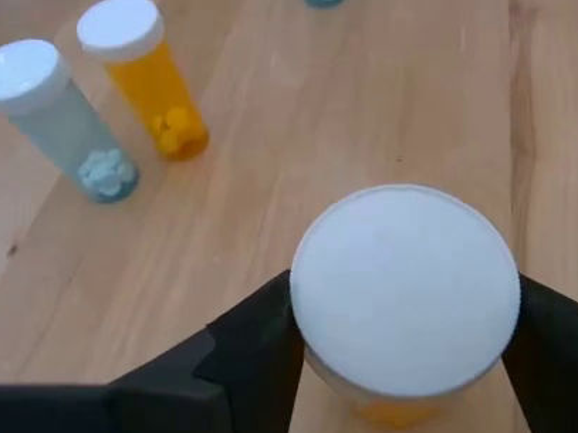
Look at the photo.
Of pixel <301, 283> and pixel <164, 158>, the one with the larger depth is pixel <164, 158>.
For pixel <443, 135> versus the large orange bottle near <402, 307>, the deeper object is pixel <443, 135>.
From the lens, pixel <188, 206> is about 0.190 meters away.
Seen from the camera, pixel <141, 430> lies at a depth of 0.043 meters.
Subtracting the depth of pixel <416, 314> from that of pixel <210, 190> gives 0.109 meters.
